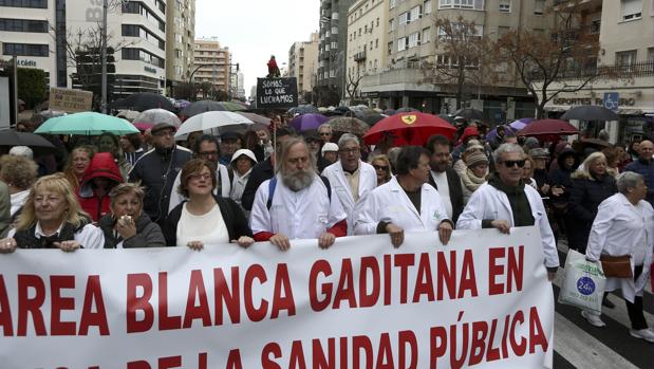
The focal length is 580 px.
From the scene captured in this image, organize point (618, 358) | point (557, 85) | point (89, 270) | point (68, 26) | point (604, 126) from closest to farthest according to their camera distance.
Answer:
point (89, 270), point (618, 358), point (604, 126), point (557, 85), point (68, 26)

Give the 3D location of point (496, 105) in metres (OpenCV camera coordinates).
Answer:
(15.19, -7.12, 51.81)

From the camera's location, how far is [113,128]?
7.75 metres

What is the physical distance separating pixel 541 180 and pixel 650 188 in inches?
59.7

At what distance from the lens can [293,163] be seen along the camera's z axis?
14.0ft

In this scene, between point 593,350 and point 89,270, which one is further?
point 593,350

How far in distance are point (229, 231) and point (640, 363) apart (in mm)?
3732

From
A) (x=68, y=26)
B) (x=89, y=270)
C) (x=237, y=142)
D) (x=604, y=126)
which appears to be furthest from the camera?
(x=68, y=26)

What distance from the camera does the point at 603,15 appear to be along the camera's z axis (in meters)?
30.1

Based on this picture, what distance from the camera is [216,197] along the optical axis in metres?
4.02

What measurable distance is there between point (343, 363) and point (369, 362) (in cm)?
17

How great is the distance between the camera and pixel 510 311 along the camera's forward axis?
404cm

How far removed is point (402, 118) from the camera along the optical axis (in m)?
7.44

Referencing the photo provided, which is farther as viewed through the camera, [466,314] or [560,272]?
[560,272]

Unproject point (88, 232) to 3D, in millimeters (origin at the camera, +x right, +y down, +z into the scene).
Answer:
(-1500, 299, 3621)

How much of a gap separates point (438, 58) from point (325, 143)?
148ft

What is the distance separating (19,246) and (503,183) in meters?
3.46

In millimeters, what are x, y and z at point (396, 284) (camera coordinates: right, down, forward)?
(459, 661, 3795)

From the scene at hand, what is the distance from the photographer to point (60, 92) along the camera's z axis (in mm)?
12125

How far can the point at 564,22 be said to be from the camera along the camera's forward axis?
110 ft

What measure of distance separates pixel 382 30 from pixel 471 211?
64882 mm

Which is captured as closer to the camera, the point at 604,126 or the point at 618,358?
the point at 618,358

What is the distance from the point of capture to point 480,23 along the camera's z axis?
49219 mm
